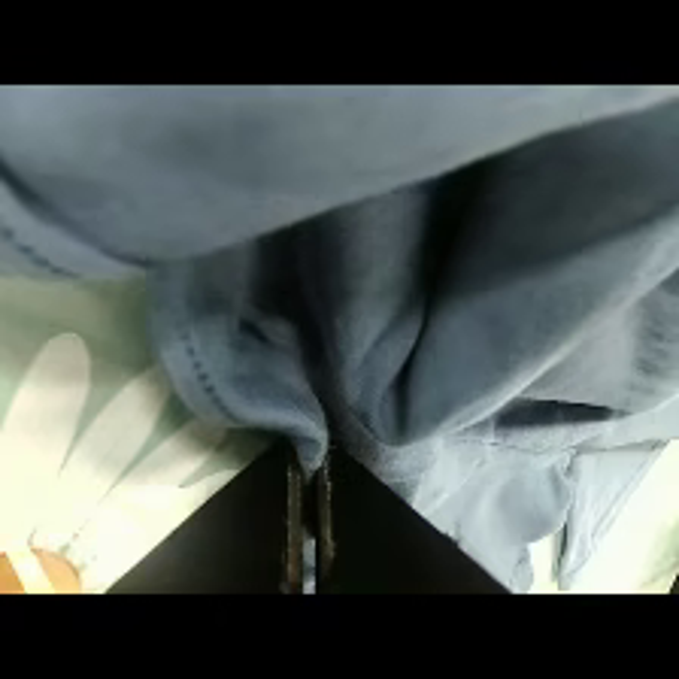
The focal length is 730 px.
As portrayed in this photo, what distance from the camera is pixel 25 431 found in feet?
0.381
